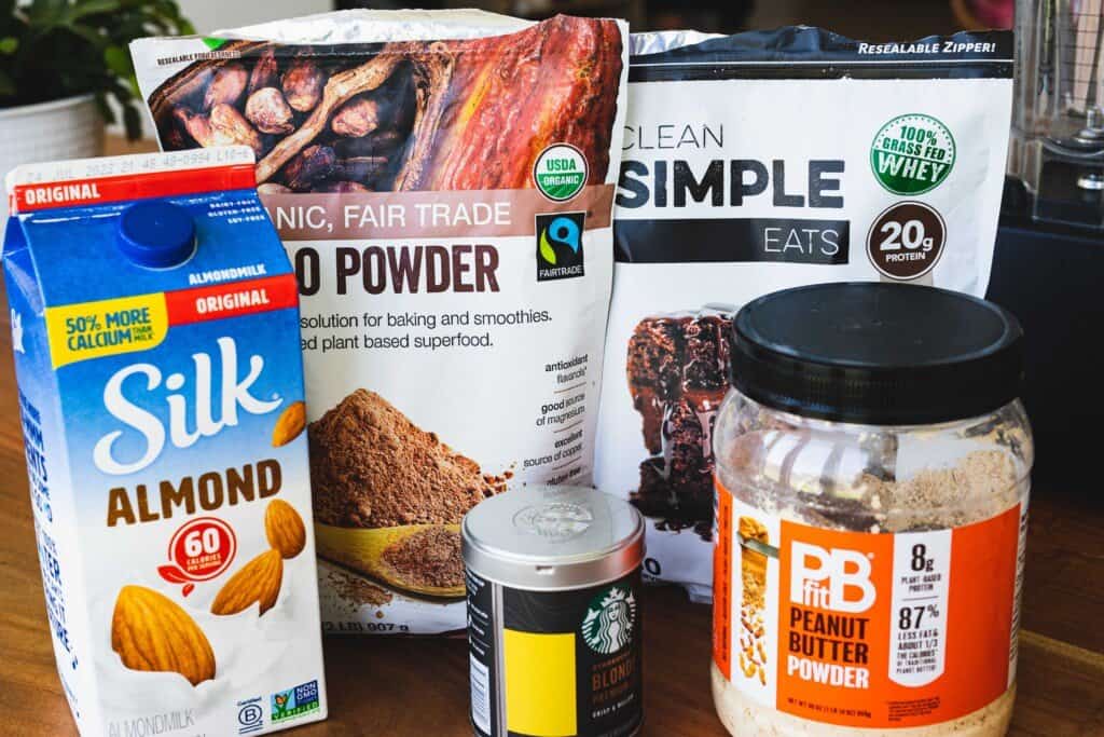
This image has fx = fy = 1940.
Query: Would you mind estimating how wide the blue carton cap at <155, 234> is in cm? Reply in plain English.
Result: Roughly 3 centimetres.
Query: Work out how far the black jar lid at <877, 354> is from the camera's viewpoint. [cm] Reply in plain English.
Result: The camera is 75 centimetres from the black jar lid at <877, 354>.
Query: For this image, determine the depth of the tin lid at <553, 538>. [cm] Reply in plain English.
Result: Somewhere near 80 centimetres.
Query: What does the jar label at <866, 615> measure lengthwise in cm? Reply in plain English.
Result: About 12 centimetres, I think.
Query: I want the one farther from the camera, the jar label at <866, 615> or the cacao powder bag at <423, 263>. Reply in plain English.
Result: That would be the cacao powder bag.
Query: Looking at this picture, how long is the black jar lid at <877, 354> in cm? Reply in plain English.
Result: About 11 centimetres.
